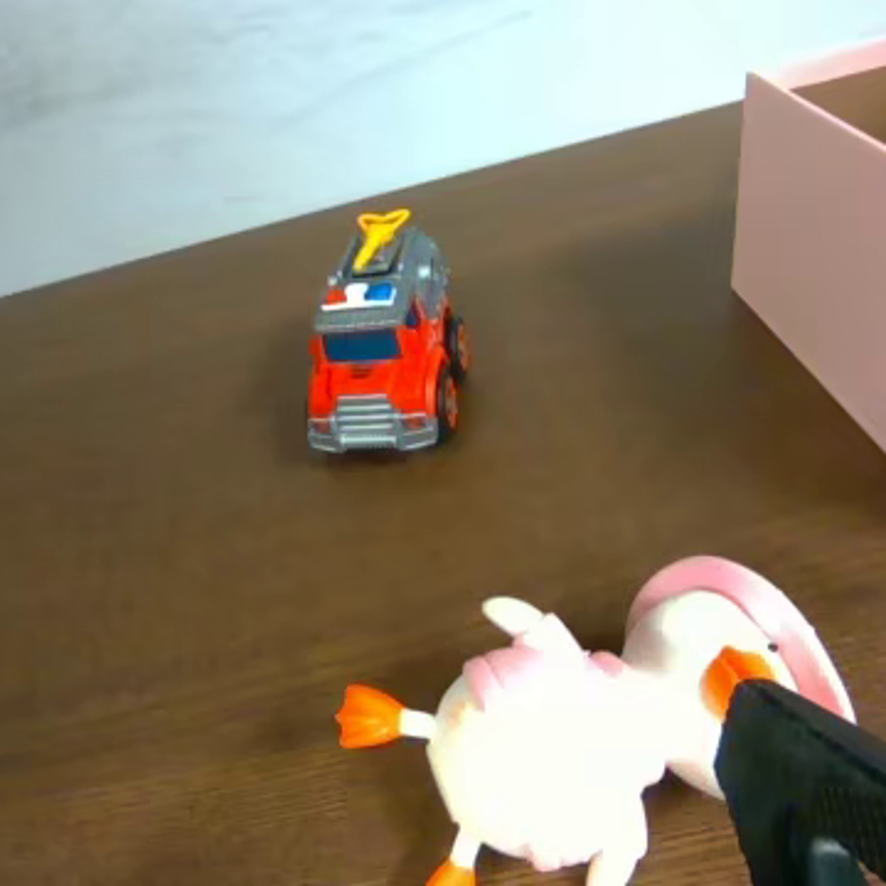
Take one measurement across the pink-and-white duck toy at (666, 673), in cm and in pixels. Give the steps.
Physical size ≈ 10.1 cm
Edges: (449, 808), (786, 599)
Size in the image = √((786 − 449)² + (808 − 599)²) = 397 px
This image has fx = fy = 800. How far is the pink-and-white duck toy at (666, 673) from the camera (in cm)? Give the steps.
Depth = focal length × physical size ÷ size in the image = 800 × 10.1 ÷ 397 = 20.4 cm
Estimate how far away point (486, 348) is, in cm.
40.2
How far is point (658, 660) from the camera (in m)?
0.204
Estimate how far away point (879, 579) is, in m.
0.251
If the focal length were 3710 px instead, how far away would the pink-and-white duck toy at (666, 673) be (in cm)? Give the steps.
Depth = focal length × physical size ÷ size in the image = 3710 × 10.1 ÷ 397 = 94.4 cm
